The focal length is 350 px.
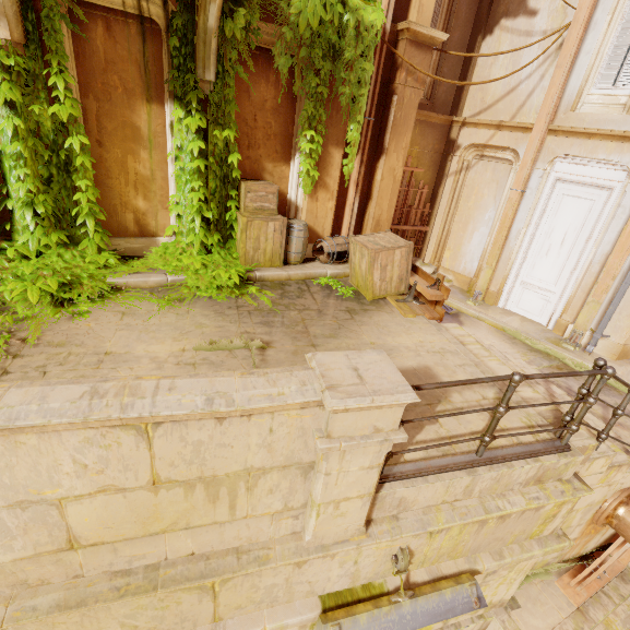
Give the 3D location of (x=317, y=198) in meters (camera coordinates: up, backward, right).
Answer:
(2.42, -7.11, 0.05)

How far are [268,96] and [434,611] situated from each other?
7480 millimetres

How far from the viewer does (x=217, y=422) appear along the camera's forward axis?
7.02 ft

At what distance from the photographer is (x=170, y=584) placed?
2.57 meters

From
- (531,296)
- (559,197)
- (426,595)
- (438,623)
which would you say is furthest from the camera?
(531,296)

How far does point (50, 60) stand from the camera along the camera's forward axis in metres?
4.60

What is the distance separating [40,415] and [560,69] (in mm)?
10295

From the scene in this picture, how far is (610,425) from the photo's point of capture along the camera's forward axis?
3983mm

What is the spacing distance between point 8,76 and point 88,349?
12.0 feet

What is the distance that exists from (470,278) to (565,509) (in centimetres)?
754

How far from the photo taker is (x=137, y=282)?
18.3ft

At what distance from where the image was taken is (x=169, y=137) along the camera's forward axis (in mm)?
5714

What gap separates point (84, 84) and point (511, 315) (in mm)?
10267

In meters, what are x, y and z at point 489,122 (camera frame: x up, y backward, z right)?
(4.91, -8.63, 4.46)

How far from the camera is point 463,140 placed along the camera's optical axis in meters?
9.35

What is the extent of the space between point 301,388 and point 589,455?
387cm

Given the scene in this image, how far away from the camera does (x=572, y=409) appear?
3614mm

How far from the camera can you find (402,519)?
3170 mm

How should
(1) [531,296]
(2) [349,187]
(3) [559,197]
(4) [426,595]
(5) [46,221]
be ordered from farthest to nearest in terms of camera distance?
(1) [531,296] → (3) [559,197] → (2) [349,187] → (5) [46,221] → (4) [426,595]

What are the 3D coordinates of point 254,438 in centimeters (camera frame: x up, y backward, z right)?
(-79, -228, -38)

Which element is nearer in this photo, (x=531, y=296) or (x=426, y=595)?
(x=426, y=595)

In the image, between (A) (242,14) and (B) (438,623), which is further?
(A) (242,14)

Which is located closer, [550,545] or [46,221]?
[550,545]
